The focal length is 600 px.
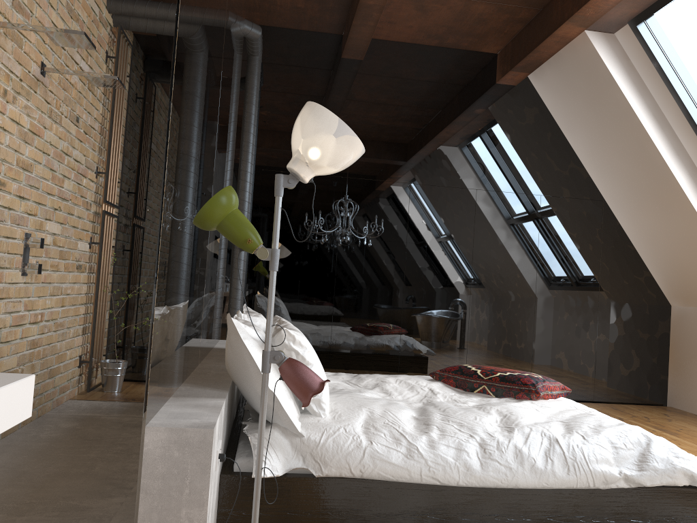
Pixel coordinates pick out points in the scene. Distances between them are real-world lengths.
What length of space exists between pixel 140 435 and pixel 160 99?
10.5 ft

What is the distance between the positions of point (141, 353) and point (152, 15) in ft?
9.38

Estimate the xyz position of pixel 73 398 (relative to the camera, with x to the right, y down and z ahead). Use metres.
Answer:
(-2.05, 1.02, 4.49)

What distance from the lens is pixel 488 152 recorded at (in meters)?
5.91

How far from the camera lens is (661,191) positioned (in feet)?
17.1

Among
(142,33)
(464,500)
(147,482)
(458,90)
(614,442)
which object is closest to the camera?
(147,482)

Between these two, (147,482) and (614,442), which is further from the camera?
(614,442)

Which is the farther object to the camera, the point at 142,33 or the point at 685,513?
the point at 142,33

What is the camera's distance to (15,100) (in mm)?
3197

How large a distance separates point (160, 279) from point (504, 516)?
66.7 inches

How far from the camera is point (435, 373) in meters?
3.79

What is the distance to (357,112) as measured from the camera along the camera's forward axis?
5753mm

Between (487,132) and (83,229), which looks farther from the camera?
(487,132)

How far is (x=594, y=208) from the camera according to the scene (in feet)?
19.8

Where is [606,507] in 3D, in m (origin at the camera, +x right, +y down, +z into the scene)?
(1.09, 1.04, 2.56)

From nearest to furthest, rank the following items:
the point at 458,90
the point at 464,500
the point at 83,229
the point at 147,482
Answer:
the point at 147,482
the point at 464,500
the point at 83,229
the point at 458,90

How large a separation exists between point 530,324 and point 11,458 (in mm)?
4529

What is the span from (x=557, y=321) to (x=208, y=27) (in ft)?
14.9

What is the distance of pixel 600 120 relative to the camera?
17.7ft

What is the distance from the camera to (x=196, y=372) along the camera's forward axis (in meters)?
2.98

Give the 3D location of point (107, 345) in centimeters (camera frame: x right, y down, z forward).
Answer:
(-203, 71, 509)

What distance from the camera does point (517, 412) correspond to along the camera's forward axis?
2.95 metres

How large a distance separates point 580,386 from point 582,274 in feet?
3.61
